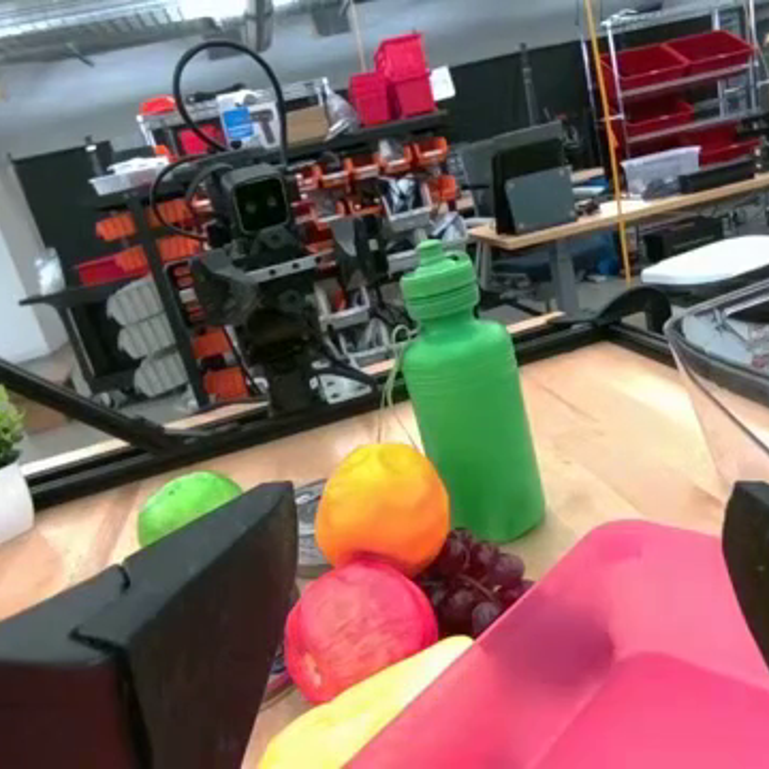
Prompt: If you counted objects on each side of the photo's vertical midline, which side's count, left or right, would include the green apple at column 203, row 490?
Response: Left

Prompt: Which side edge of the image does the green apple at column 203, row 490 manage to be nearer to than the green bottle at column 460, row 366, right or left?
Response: Left

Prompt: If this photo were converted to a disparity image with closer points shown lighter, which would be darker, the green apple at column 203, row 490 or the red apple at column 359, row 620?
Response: The green apple

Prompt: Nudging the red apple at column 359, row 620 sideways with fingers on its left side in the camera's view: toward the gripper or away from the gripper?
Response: Toward the gripper

